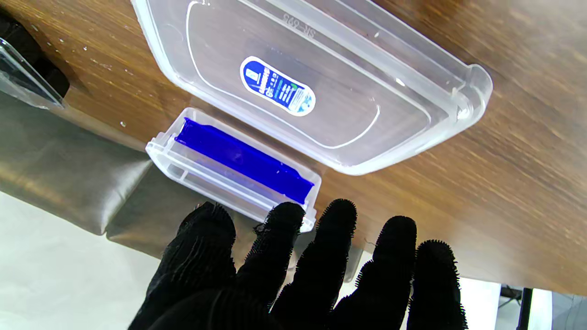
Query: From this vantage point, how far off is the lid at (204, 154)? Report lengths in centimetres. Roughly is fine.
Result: 26
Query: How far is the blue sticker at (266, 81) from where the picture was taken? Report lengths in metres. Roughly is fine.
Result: 0.18
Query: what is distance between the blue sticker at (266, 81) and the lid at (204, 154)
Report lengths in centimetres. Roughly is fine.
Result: 12
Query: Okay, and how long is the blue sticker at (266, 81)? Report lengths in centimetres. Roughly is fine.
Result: 6
